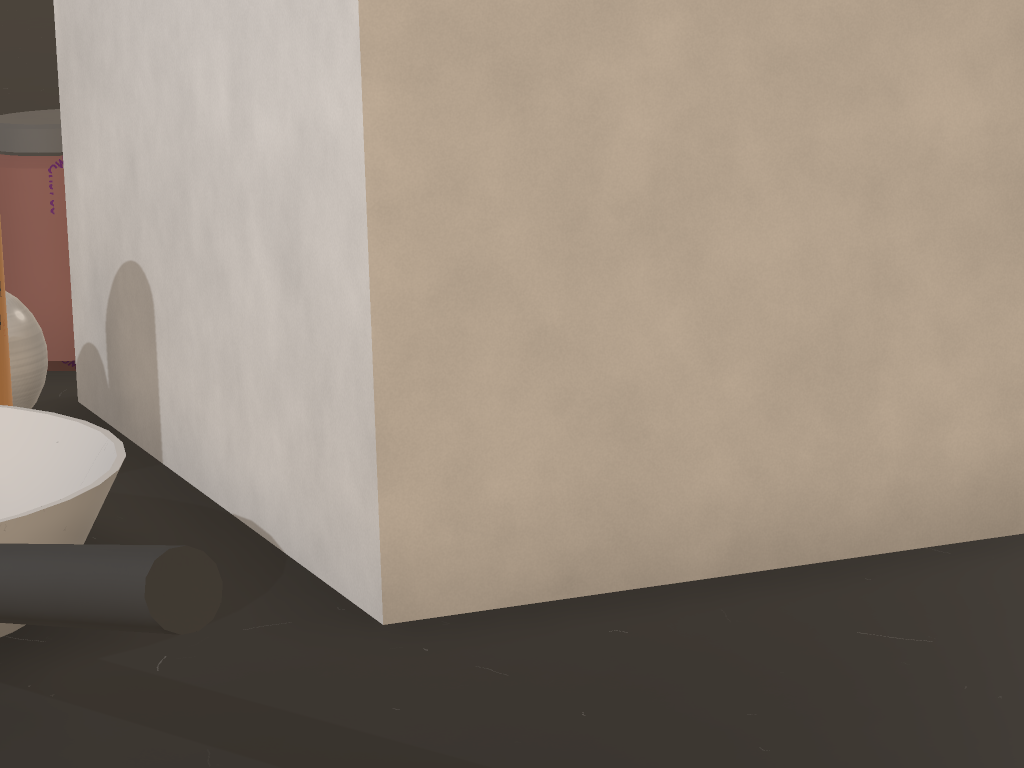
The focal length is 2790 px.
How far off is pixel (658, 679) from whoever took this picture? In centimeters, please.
82.0
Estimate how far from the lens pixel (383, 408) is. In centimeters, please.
87.2
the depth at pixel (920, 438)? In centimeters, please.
94.9
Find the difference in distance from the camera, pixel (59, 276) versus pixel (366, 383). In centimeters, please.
42.9
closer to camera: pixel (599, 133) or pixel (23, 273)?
pixel (599, 133)
